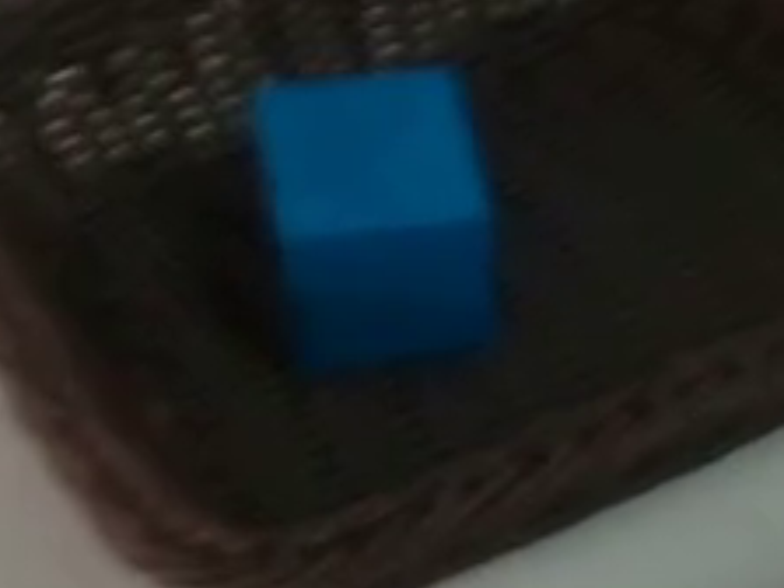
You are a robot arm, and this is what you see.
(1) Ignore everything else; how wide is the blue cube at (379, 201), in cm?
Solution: 5.0cm
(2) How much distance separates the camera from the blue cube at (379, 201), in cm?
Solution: 49.8cm
